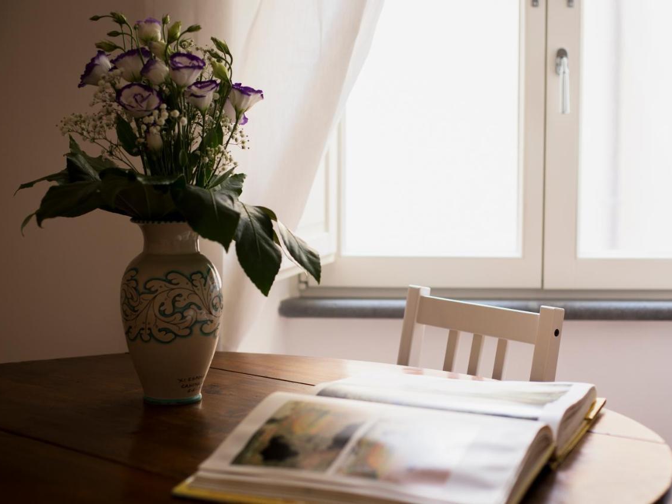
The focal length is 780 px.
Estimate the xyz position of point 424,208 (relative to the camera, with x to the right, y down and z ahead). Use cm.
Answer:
(25, -12, 218)

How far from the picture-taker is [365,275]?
2182 mm

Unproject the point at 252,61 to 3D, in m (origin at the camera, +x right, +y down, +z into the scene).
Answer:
(-0.17, -0.38, 1.55)

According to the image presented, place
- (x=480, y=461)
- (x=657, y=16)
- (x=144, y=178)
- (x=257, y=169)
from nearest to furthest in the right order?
(x=480, y=461), (x=144, y=178), (x=257, y=169), (x=657, y=16)

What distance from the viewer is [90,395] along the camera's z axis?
111 centimetres

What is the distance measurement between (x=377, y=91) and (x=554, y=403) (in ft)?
4.65

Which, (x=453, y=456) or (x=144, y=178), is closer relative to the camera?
(x=453, y=456)

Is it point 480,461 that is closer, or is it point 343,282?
point 480,461

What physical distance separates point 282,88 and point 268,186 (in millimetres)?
202

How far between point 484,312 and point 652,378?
96 cm

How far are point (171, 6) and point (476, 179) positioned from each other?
100 cm

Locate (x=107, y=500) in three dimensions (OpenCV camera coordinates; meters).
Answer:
(-0.22, 0.24, 0.76)

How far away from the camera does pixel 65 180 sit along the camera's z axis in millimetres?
1015

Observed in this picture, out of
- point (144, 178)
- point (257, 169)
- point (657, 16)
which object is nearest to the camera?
point (144, 178)

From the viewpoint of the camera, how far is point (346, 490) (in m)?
0.71

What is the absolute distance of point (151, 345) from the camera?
3.30 feet

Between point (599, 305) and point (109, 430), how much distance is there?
143 cm

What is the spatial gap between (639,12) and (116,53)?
134 cm

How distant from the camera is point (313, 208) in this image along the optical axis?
200 cm

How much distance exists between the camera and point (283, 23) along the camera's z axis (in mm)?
1584

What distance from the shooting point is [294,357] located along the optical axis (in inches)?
53.6

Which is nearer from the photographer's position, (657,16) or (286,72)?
(286,72)

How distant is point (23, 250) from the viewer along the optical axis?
1.72m
